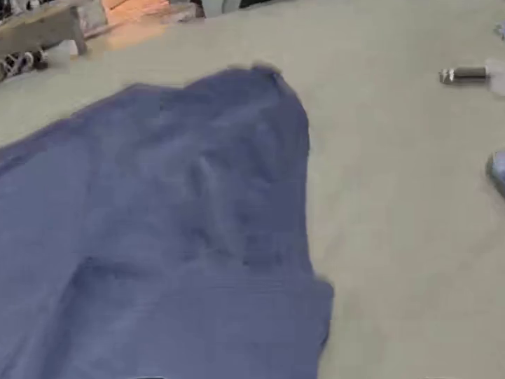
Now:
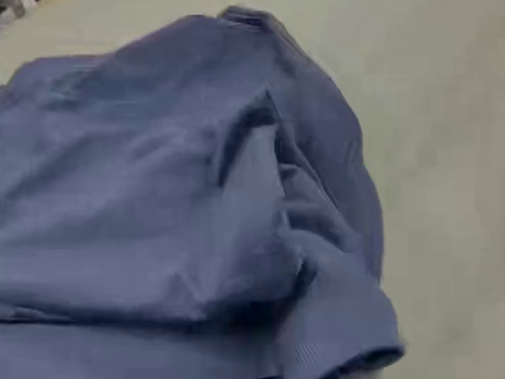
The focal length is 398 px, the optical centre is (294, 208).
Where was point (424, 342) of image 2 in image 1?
[316, 191]
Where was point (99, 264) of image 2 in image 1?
[182, 168]
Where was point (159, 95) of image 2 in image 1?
[214, 105]
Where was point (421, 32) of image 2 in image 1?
[363, 81]
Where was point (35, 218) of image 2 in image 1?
[145, 153]
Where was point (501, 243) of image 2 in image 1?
[362, 162]
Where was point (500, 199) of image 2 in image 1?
[368, 148]
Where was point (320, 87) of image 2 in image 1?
[293, 103]
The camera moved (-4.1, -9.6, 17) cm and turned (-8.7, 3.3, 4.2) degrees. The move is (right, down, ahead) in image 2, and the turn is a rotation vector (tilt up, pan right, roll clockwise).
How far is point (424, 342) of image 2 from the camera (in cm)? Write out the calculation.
In image 1: (316, 191)
Lens distortion: too large to triangulate
Depth ≈ 11.0 cm
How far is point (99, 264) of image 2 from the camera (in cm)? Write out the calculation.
In image 1: (182, 168)
Lens distortion: too large to triangulate
Depth ≈ 14.1 cm
